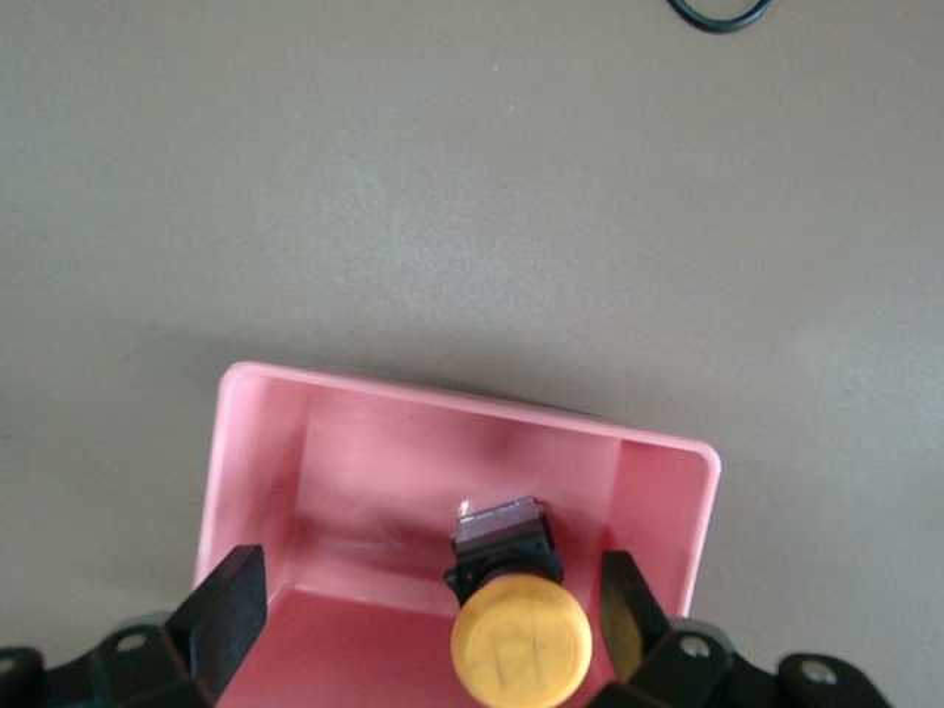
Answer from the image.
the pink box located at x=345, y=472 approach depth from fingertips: 68 mm
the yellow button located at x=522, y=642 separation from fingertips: 31 mm
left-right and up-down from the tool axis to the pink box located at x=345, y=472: 41 mm left / 5 mm up
